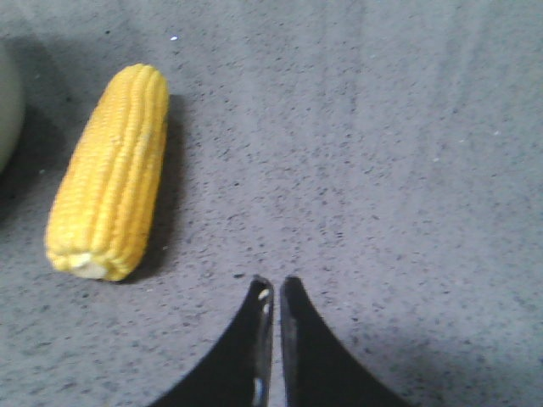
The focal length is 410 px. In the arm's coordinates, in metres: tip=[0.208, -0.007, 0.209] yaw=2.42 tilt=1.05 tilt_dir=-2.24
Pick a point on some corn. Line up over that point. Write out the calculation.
Corn: at (100, 215)
Going straight down, the gripper lands at: (298, 398)
Gap right in the image ≈ -0.091 m
Gap up in the image ≈ 0.078 m
Image right, in the arm's axes = (cos(yaw), sin(yaw)) = (cos(2.42), sin(2.42)) = (-0.751, 0.661)
Image up, in the arm's axes = (-sin(yaw), cos(yaw)) = (-0.661, -0.751)
Move = gap right * image right + gap up * image up = -0.091 * (-0.751, 0.661) + 0.078 * (-0.661, -0.751) = (0.017, -0.119) m
Goal = tip + move = (0.208, -0.007) + (0.017, -0.119) = (0.225, -0.126) m
Length of the move = sqrt(0.017^2 + (-0.119)^2) = 0.120 m
Lined up before the move (within 0.02 m)? 0.120 >= 0.02, so no
